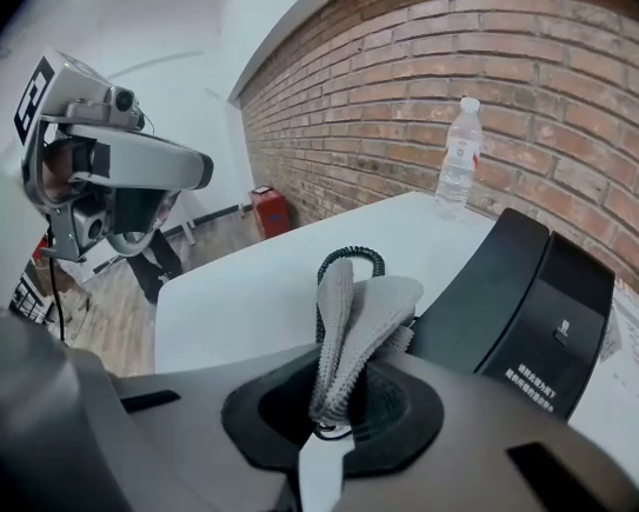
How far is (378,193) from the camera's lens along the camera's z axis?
582 mm

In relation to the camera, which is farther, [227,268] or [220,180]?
[220,180]

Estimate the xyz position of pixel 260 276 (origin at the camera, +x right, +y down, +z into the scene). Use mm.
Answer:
(-74, 25, 219)

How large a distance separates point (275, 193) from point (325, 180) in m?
0.506

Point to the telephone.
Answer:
[537, 308]

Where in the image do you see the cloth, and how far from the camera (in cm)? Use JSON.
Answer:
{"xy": [354, 320], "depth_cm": 9.8}

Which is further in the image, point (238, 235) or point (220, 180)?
point (220, 180)

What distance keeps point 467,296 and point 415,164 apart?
46.5 centimetres

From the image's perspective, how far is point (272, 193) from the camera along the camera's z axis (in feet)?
3.962

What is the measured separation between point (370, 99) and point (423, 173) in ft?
0.993

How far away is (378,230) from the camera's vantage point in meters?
0.287

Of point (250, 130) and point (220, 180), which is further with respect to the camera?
point (220, 180)

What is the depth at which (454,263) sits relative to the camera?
207mm

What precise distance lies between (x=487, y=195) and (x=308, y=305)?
0.445 metres

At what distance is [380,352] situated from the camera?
82 millimetres

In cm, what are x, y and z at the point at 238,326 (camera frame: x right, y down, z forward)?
(-8.1, 6.9, 16.4)

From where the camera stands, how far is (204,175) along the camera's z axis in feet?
0.334

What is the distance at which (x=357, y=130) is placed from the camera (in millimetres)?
540

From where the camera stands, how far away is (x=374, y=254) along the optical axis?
0.694ft
